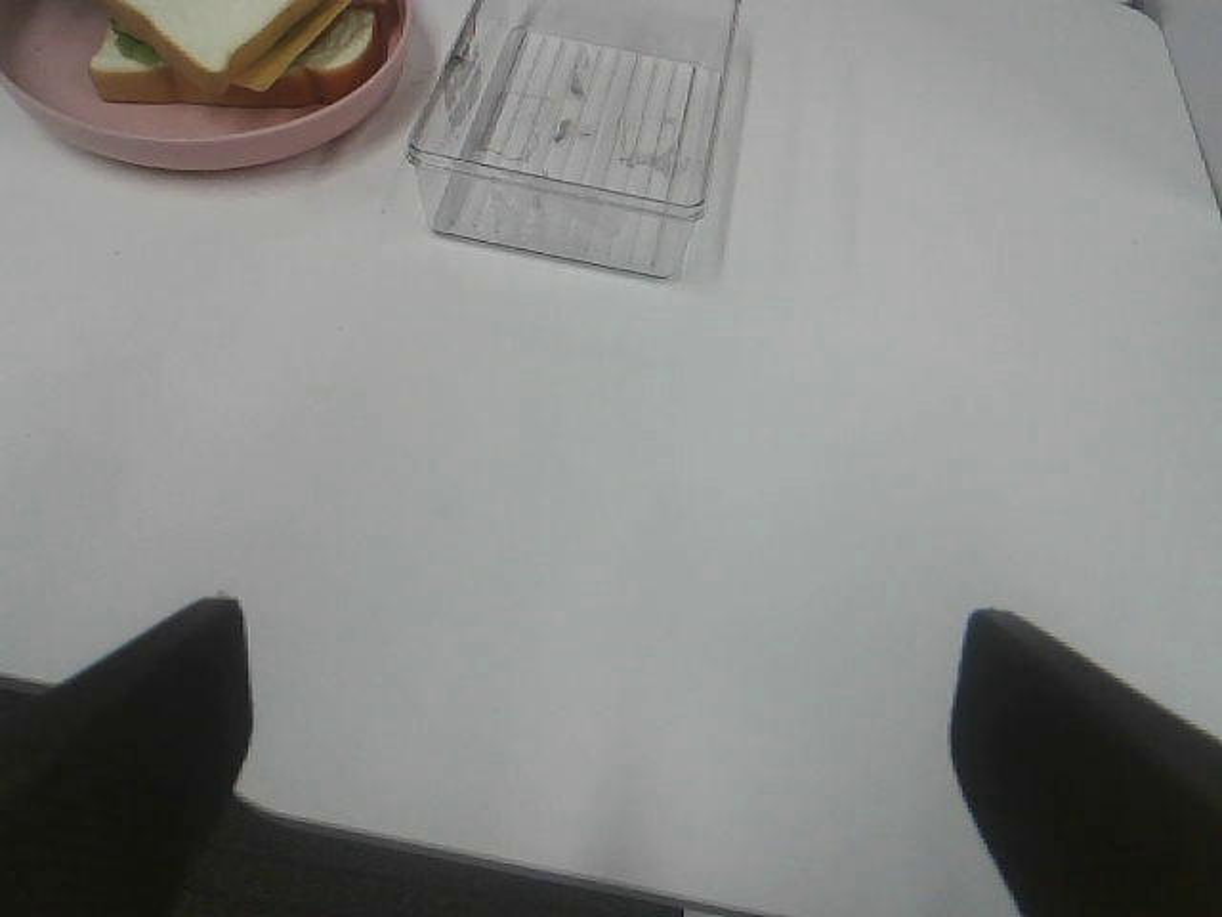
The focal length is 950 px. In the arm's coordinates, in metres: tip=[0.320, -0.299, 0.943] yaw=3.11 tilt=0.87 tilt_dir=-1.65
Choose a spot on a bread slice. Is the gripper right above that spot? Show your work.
Bread slice: pixel (346, 56)
Going straight down, the gripper lands at: (560, 843)
Offset right in the image ≈ -0.112 m
Offset up in the image ≈ 0.361 m
Image right, in the arm's axes = (cos(yaw), sin(yaw)) = (cos(3.11), sin(3.11)) = (-1.000, 0.032)
Image up, in the arm's axes = (-sin(yaw), cos(yaw)) = (-0.032, -1.000)
Move = offset right × image right + offset up × image up = -0.112 × (-1.000, 0.032) + 0.361 × (-0.032, -1.000) = (0.100, -0.365) m
New position = tip + move = (0.320, -0.299) + (0.100, -0.365) = (0.420, -0.664) m
Length of the move = √(0.100² + (-0.365)²) = 0.378 m
Lined up (within 0.02 m)? 0.378 ≥ 0.02, so no
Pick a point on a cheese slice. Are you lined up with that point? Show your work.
Cheese slice: pixel (273, 65)
Going straight down, the gripper lands at: (560, 843)
Offset right in the image ≈ -0.143 m
Offset up in the image ≈ 0.345 m
Image right, in the arm's axes = (cos(yaw), sin(yaw)) = (cos(3.11), sin(3.11)) = (-1.000, 0.032)
Image up, in the arm's axes = (-sin(yaw), cos(yaw)) = (-0.032, -1.000)
Move = offset right × image right + offset up × image up = -0.143 × (-1.000, 0.032) + 0.345 × (-0.032, -1.000) = (0.132, -0.350) m
New position = tip + move = (0.320, -0.299) + (0.132, -0.350) = (0.452, -0.649) m
Length of the move = √(0.132² + (-0.350)²) = 0.374 m
Lined up (within 0.02 m)? 0.374 ≥ 0.02, so no
